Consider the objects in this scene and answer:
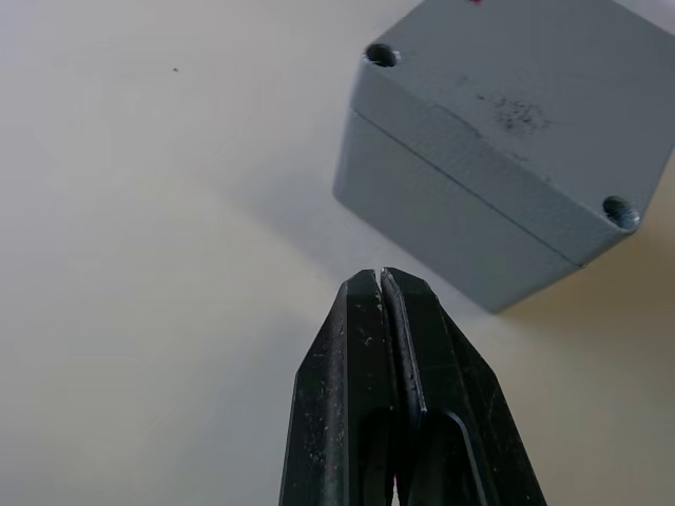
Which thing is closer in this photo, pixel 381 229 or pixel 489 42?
pixel 489 42

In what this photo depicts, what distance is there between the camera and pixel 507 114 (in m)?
0.093

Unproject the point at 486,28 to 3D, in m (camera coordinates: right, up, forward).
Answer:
(0.038, 0.057, 0.105)

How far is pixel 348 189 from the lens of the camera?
0.434ft

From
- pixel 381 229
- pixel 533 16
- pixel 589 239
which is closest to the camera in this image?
pixel 589 239

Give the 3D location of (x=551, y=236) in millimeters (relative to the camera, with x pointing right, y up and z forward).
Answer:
(50, 4, 96)

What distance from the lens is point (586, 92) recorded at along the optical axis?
10.0 cm

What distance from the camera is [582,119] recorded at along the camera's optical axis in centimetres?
9.6

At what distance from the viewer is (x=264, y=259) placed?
12.7 cm

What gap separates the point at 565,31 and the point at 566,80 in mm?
20

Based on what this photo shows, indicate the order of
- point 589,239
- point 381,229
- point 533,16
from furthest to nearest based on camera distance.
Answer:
point 381,229 > point 533,16 > point 589,239

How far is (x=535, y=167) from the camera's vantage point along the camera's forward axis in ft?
0.287

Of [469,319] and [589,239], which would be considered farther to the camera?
[469,319]

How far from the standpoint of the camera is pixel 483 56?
3.94 inches

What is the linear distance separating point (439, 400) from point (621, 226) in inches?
2.31

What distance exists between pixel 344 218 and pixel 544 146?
6.6 cm

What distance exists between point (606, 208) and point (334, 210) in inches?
3.07

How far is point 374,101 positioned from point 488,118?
0.027 meters

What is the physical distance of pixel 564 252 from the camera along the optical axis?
97 millimetres

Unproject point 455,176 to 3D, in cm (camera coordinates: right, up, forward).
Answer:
(2.9, 1.9, 10.1)

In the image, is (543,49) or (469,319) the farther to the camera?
(469,319)

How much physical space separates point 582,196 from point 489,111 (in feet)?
0.089

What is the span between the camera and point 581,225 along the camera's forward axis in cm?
8.9
